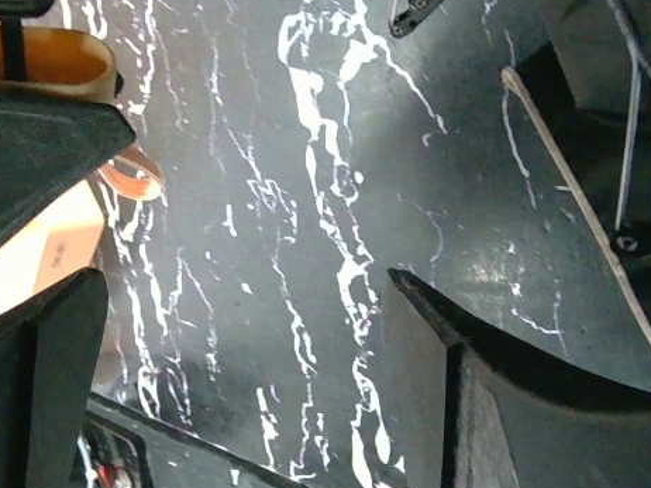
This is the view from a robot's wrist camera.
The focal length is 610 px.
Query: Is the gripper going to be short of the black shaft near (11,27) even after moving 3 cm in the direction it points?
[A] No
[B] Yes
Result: B
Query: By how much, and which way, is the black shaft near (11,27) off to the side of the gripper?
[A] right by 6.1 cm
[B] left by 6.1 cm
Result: B
